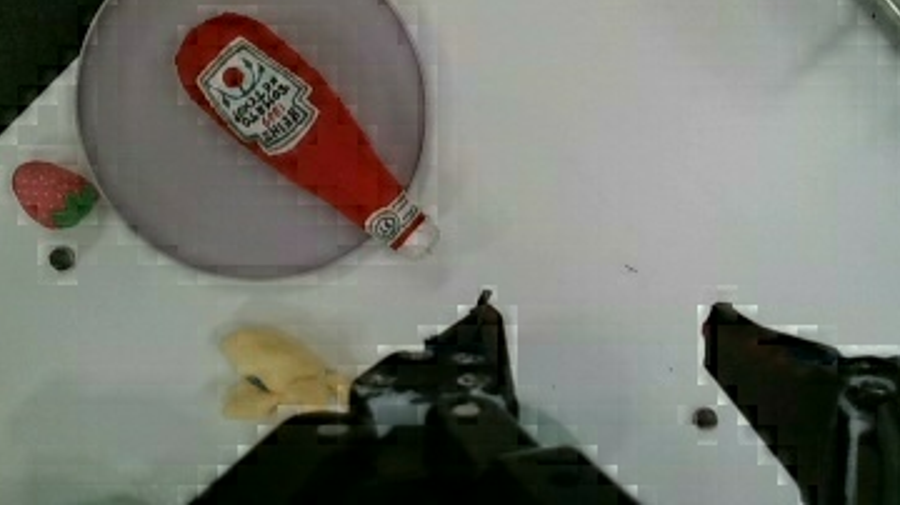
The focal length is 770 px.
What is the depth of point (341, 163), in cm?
52.2
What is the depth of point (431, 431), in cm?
10.6
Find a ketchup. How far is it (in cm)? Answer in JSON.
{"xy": [293, 123], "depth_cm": 52.0}
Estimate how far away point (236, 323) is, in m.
0.564
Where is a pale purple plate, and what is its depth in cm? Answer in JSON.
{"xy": [153, 206], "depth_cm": 54.1}
